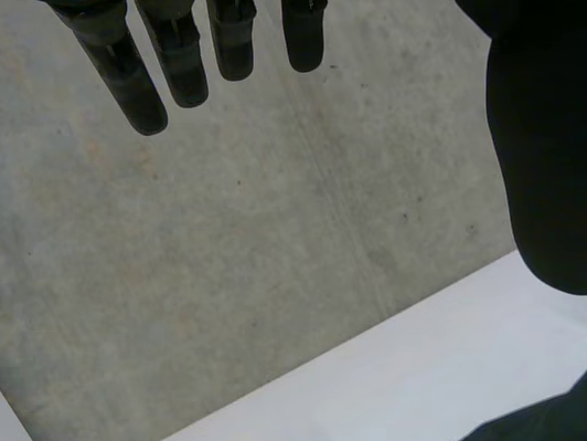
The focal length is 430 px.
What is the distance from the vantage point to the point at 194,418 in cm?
69.1

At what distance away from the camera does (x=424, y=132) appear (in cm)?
72.8

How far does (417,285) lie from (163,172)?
1.510 feet

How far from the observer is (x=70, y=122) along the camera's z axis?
62.3cm

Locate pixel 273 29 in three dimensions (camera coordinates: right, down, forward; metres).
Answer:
(-0.030, -0.291, 0.665)

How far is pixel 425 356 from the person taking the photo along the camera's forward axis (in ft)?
1.93

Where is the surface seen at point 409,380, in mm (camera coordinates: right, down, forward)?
(152, 209, 552)

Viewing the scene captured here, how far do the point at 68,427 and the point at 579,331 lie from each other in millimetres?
719

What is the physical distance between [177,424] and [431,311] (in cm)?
44.7

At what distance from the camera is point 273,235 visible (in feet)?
2.27

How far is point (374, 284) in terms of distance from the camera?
73.4 cm

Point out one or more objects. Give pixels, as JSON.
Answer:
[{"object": "shorts", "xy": [580, 436]}]

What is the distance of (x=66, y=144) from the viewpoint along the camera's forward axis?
2.047 feet

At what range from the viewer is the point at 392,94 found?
711 millimetres

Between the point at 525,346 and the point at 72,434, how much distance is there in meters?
0.66
